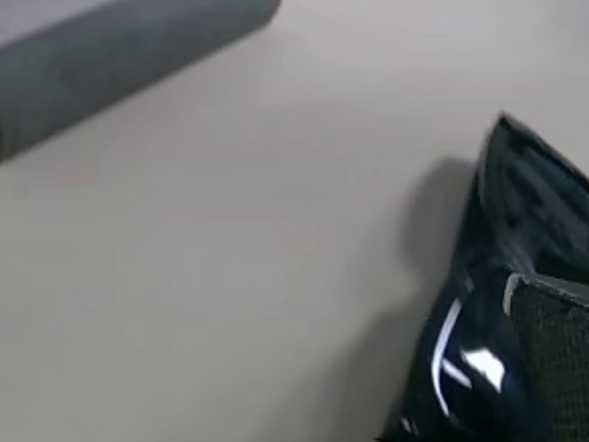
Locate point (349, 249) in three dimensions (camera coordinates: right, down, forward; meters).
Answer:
(0.015, 0.008, 0.234)

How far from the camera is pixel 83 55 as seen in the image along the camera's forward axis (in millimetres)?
277

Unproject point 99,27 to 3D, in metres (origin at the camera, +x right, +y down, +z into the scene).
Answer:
(-0.070, -0.070, 0.280)

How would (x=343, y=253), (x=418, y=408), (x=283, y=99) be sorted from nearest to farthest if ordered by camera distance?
1. (x=418, y=408)
2. (x=343, y=253)
3. (x=283, y=99)

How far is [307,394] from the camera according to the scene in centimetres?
19.0

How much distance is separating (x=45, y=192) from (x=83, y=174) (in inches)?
0.58

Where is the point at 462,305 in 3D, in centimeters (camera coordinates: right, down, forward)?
(3.7, 1.9, 18.8)

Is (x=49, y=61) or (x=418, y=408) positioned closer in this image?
(x=418, y=408)

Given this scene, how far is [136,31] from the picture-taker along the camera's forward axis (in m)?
0.294

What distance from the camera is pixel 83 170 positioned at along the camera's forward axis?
0.829 feet

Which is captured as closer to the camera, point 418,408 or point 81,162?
point 418,408

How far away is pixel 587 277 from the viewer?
227 millimetres

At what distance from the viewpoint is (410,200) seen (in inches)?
10.06

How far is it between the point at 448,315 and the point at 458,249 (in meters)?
0.051

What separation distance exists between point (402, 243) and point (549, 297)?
5.56 inches

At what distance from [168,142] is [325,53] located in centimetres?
9.3

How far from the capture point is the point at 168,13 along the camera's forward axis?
30.5 cm

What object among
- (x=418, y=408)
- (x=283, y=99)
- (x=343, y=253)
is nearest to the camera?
(x=418, y=408)

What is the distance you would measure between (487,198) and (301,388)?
0.082m

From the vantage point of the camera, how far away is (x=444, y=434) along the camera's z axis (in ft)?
0.537

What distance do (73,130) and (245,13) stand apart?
0.103 metres

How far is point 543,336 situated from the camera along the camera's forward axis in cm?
9.9
